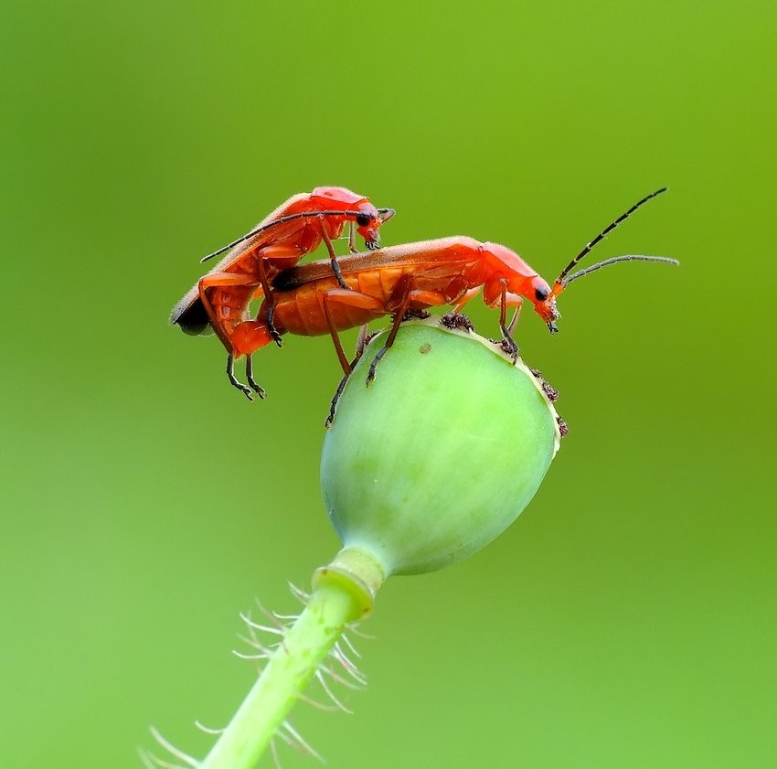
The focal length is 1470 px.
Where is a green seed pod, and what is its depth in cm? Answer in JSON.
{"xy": [436, 449], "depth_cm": 4.2}
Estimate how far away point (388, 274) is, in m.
0.050
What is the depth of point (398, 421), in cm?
4.2
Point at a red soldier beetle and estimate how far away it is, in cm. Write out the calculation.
Pixel: (415, 290)
Edge pixels: (236, 326), (675, 261)
Size in pixels = √((675 − 236)² + (326 − 261)²) = 444 px
Real size ≈ 1.6 cm
Depth = focal length × real size ÷ size in pixels = 1470 × 1.6 ÷ 444 = 5.3 cm
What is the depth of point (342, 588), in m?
0.040
